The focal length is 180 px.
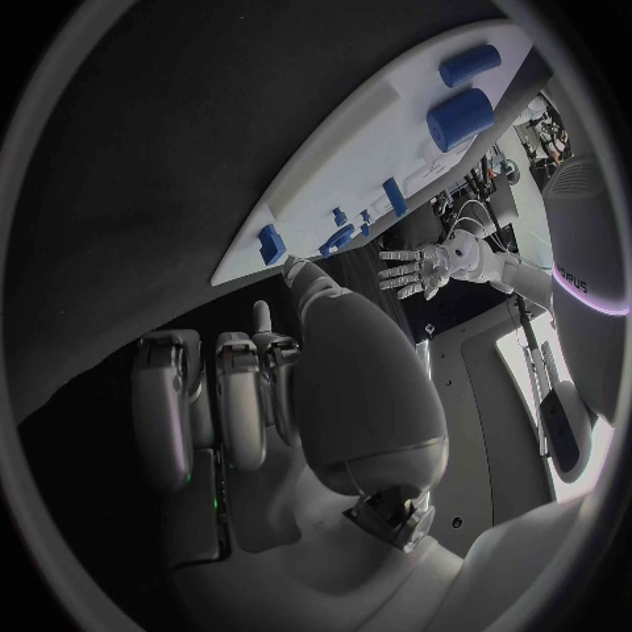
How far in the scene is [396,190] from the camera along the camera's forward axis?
0.166m

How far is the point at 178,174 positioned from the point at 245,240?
0.290 feet

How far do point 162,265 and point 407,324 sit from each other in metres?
3.147

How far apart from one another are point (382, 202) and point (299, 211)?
20.8 centimetres

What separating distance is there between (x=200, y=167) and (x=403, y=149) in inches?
6.29

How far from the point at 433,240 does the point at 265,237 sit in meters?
1.585

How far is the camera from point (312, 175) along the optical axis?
99mm

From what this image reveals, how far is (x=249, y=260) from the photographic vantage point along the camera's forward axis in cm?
19.3

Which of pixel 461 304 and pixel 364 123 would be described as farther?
pixel 461 304

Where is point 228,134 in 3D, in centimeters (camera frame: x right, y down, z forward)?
(-3.9, -6.9, 6.2)

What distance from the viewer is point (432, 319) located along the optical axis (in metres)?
2.675

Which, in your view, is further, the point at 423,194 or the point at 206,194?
the point at 423,194

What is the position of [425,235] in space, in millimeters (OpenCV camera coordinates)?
(949, -538, 1232)

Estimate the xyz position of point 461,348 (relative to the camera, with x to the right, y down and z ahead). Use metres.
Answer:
(2.208, 0.381, 2.039)

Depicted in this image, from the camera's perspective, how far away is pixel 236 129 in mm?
62

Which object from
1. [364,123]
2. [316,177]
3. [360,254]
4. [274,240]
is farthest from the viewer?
[360,254]

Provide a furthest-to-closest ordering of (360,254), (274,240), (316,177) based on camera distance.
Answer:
(360,254) > (274,240) > (316,177)

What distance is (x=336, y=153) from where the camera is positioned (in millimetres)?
89

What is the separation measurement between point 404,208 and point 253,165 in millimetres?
161

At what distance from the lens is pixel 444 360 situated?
212.0 centimetres

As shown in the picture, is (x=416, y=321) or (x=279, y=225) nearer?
(x=279, y=225)

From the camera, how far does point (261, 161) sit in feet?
0.296

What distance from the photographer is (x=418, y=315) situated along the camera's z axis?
2737mm
